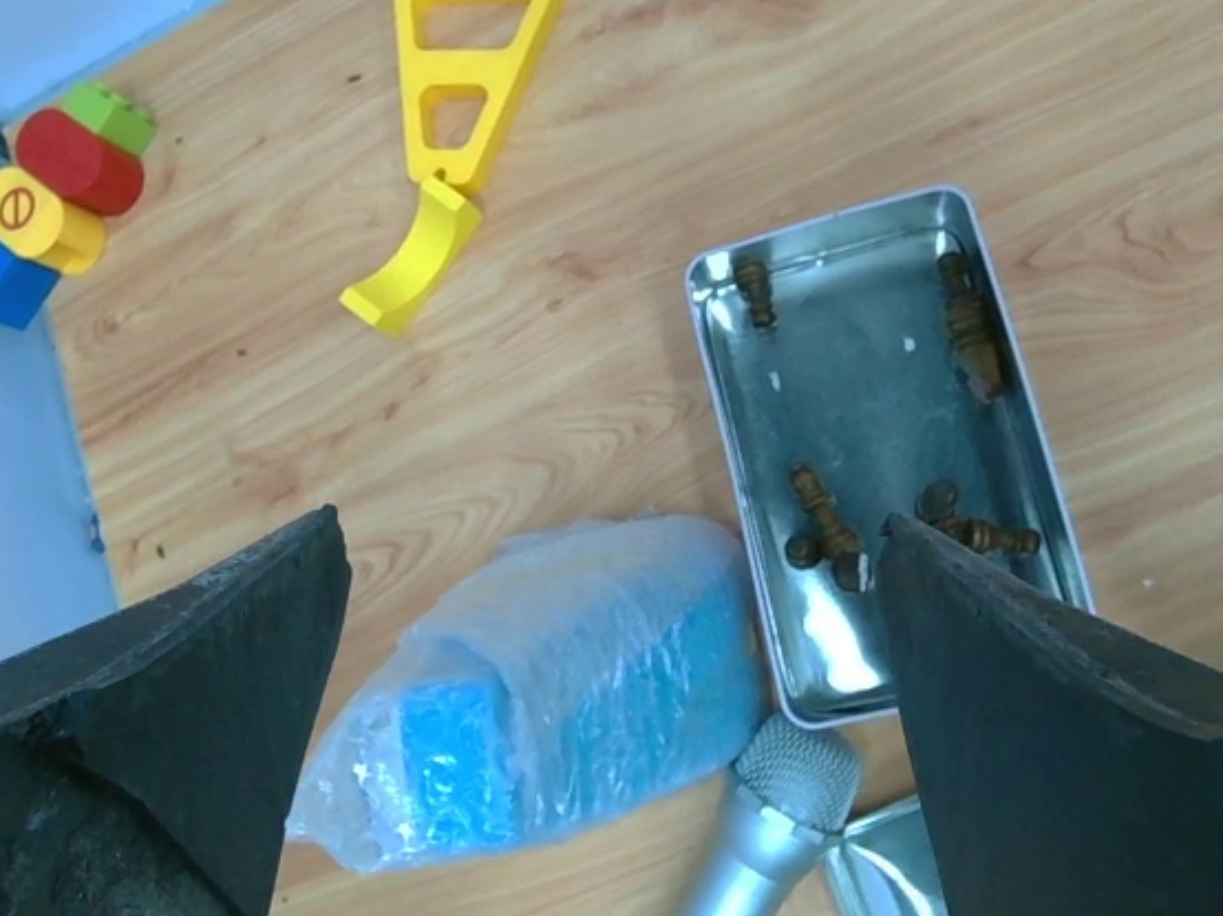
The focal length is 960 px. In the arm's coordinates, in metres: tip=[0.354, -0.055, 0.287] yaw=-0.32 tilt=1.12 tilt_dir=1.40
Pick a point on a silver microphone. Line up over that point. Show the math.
Silver microphone: pixel (793, 782)
Spot straight below the gripper: (795, 589)
Offset right in the image ≈ 0.002 m
Offset up in the image ≈ -0.072 m
Image right, in the arm's axes = (cos(yaw), sin(yaw)) = (cos(-0.32), sin(-0.32)) = (0.949, -0.315)
Image up, in the arm's axes = (-sin(yaw), cos(yaw)) = (0.315, 0.949)
Move = offset right × image right + offset up × image up = 0.002 × (0.949, -0.315) + (-0.072) × (0.315, 0.949) = (-0.021, -0.069) m
New position = tip + move = (0.354, -0.055) + (-0.021, -0.069) = (0.333, -0.124) m
Distance to move = √((-0.021)² + (-0.069)²) = 0.072 m
Lined up before the move (within 0.02 m)? 0.072 ≥ 0.02, so no
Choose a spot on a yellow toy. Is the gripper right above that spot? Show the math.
Yellow toy: pixel (385, 296)
Spot straight below the gripper: (795, 589)
Offset right in the image ≈ -0.189 m
Offset up in the image ≈ 0.137 m
Image right, in the arm's axes = (cos(yaw), sin(yaw)) = (cos(-0.32), sin(-0.32)) = (0.949, -0.315)
Image up, in the arm's axes = (-sin(yaw), cos(yaw)) = (0.315, 0.949)
Move = offset right × image right + offset up × image up = -0.189 × (0.949, -0.315) + 0.137 × (0.315, 0.949) = (-0.136, 0.190) m
New position = tip + move = (0.354, -0.055) + (-0.136, 0.190) = (0.218, 0.135) m
Distance to move = √((-0.136)² + 0.190²) = 0.234 m
Lined up (within 0.02 m)? 0.234 ≥ 0.02, so no
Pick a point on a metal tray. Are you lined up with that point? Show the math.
Metal tray: pixel (846, 400)
Spot straight below the gripper: (795, 589)
Offset right in the image ≈ 0.024 m
Offset up in the image ≈ 0.081 m
Image right, in the arm's axes = (cos(yaw), sin(yaw)) = (cos(-0.32), sin(-0.32)) = (0.949, -0.315)
Image up, in the arm's axes = (-sin(yaw), cos(yaw)) = (0.315, 0.949)
Move = offset right × image right + offset up × image up = 0.024 × (0.949, -0.315) + 0.081 × (0.315, 0.949) = (0.048, 0.069) m
New position = tip + move = (0.354, -0.055) + (0.048, 0.069) = (0.402, 0.014) m
Distance to move = √(0.048² + 0.069²) = 0.084 m
Lined up (within 0.02 m)? 0.084 ≥ 0.02, so no
